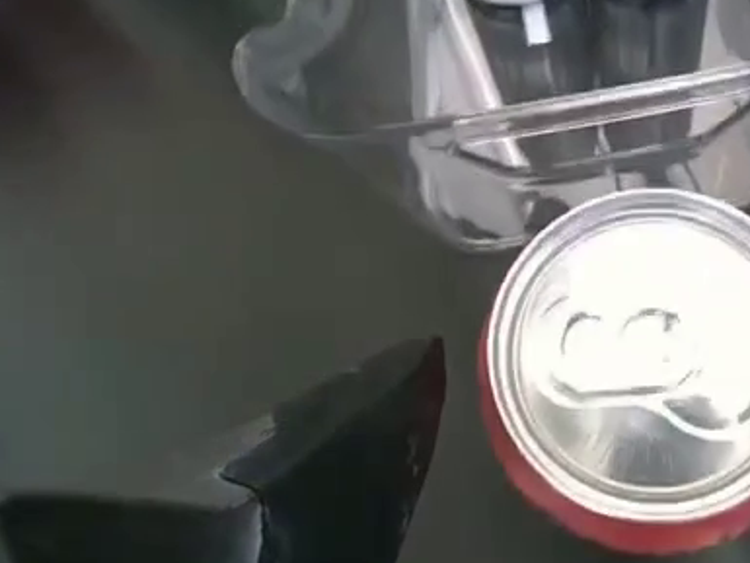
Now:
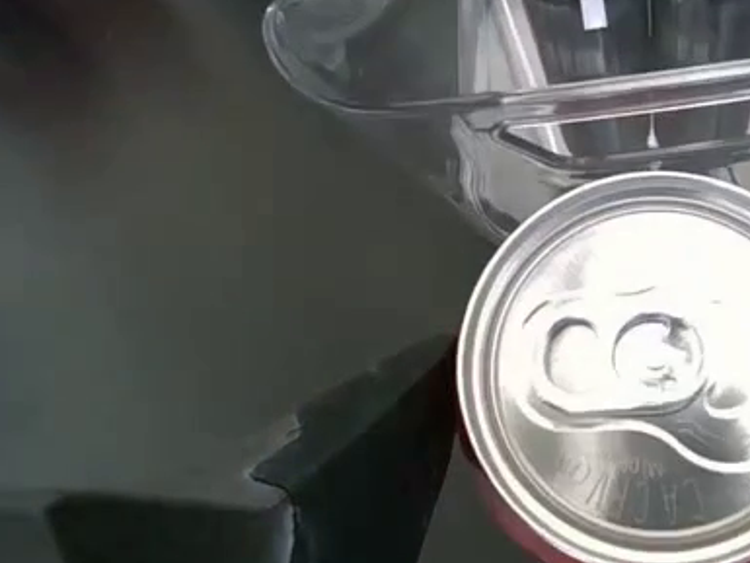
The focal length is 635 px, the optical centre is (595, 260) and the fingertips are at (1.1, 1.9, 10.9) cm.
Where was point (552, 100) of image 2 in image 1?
[505, 119]
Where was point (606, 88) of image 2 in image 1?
[556, 106]
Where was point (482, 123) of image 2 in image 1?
[437, 142]
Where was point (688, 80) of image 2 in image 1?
[632, 95]
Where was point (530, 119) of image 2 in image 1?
[485, 136]
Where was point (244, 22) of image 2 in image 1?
[192, 37]
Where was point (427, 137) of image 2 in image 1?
[388, 157]
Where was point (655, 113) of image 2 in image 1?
[603, 125]
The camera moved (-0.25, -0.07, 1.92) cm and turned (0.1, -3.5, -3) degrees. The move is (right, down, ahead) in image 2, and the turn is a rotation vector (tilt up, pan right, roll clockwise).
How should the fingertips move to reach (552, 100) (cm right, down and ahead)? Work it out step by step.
Same point in image 1: (505, 119)
Lens distortion: small
With the camera's turn undone = (505, 119) rotated by (-0.1, 3.5, 3) degrees = (552, 118)
Parallax in y = 118 − 100 = 18 px
Pixels from centre = 118 − 260 = -142 px
Depth = (focal length × move down − pixels from centre × move ahead) / parallax = (635 × (-0.07) − (-142) × 1.92) / 18 = (-44.45 − (-272.64)) / 18 = 228.19 / 18 = 12.7 cm
Right of the camera = (x − centre x) × depth / focal length = (552 − 595) × 12.7 / 635 = -0.9 cm
Down from the camera = (y − centre y) × depth / focal length = (100 − 260) × 12.7 / 635 = -3.2 cm
Offset = (right, down, depth) − fingertips = (-0.9, -3.2, 12.7) − (1.1, 1.9, 10.9) = (-2.0, -5.1, 1.8) cm
Would closing now pinch that exact spot? no
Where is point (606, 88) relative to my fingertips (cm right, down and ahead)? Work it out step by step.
Same point in image 1: (556, 106)
Lens distortion: small
With the camera's turn undone = (556, 106) rotated by (-0.1, 3.5, 3) degrees = (603, 107)
Parallax in y = 107 − 88 = 19 px
Pixels from centre = 107 − 260 = -153 px
Depth = (focal length × move down − pixels from centre × move ahead) / parallax = (635 × (-0.07) − (-153) × 1.92) / 19 = (-44.45 − (-293.76)) / 19 = 249.31 / 19 = 13.1 cm
Right of the camera = (x − centre x) × depth / focal length = (606 − 595) × 13.1 / 635 = 0.2 cm
Down from the camera = (y − centre y) × depth / focal length = (88 − 260) × 13.1 / 635 = -3.5 cm
Offset = (right, down, depth) − fingertips = (0.2, -3.5, 13.1) − (1.1, 1.9, 10.9) = (-0.9, -5.4, 2.2) cm
Would closing now pinch that exact spot? no
